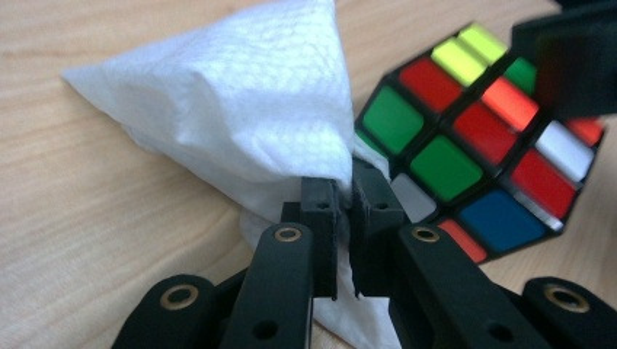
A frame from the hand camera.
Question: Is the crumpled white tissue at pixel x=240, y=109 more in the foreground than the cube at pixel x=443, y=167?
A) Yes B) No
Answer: A)

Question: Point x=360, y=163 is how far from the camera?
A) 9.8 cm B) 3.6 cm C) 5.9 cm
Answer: A)

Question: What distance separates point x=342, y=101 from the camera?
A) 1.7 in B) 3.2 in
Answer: B)

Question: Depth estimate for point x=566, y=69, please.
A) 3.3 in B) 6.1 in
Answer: A)

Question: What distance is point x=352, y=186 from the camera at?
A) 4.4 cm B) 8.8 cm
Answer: B)

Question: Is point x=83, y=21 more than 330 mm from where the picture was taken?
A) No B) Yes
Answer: A)

